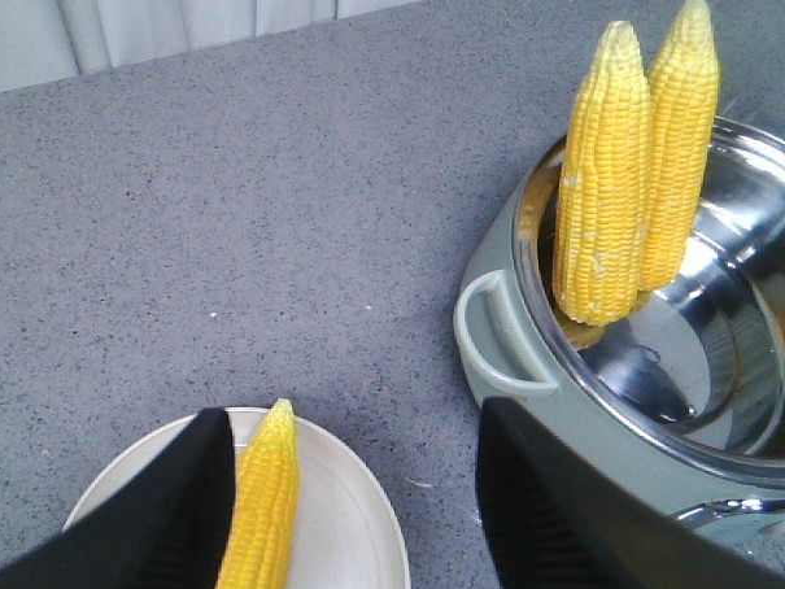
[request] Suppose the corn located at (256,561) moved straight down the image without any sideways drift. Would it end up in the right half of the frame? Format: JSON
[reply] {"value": "no"}
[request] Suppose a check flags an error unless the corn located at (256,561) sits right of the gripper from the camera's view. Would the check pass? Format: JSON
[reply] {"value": "no"}
